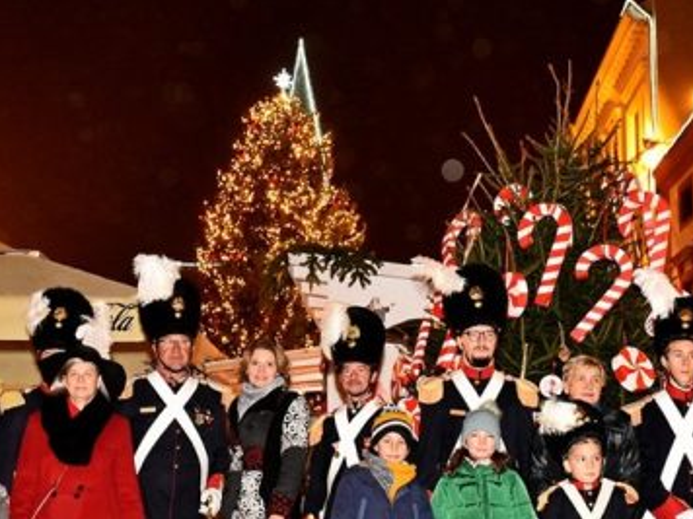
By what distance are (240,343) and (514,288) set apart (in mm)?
25601

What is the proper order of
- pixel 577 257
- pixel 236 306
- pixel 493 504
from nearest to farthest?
pixel 493 504 → pixel 577 257 → pixel 236 306

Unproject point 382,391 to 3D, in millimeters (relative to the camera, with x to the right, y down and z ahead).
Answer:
(265, 973, 9583)

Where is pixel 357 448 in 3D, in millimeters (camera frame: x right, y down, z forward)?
(57, 999, 6898)

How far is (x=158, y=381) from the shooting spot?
731 cm

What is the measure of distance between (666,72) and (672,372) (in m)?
26.3

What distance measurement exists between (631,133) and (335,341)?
1179 inches

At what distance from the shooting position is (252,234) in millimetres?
35914

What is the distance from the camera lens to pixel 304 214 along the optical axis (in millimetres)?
35447

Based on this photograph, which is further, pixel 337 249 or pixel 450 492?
pixel 337 249

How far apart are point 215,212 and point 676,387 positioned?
97.8 feet

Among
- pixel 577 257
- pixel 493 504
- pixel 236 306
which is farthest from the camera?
pixel 236 306

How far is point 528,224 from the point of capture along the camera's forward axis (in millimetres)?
7775

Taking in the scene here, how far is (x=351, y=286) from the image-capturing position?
8.29 metres

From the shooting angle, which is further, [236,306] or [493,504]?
[236,306]

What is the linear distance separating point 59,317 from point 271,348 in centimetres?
156

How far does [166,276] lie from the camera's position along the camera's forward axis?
25.2ft

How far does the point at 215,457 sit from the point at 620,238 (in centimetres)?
290

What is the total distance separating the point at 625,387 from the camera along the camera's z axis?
740 cm

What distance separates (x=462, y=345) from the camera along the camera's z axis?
712cm

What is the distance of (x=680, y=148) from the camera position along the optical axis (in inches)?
1228

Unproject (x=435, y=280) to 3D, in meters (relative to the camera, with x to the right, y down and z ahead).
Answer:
(0.49, 0.12, 7.20)

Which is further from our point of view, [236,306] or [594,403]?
[236,306]
